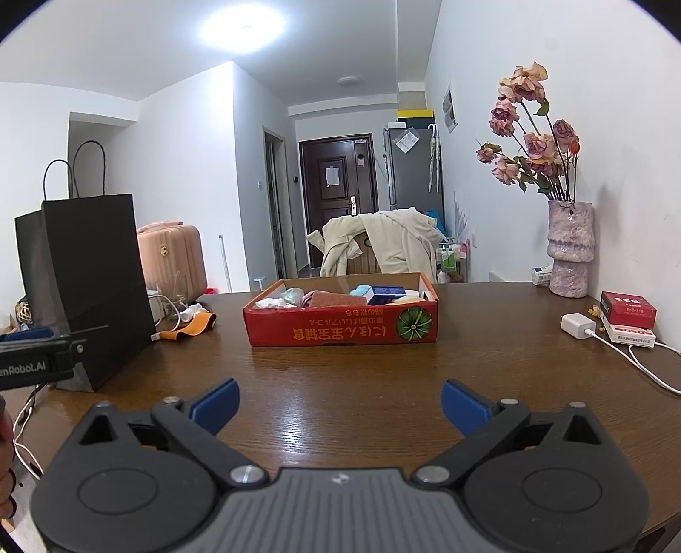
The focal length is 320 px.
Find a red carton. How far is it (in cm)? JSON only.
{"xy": [410, 323], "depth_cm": 48.2}
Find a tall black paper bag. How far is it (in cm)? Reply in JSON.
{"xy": [79, 250], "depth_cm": 38.0}
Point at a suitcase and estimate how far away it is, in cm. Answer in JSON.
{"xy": [171, 254], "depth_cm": 73.6}
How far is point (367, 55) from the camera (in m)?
2.54
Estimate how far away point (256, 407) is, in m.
0.36
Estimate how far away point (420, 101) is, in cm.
310.4
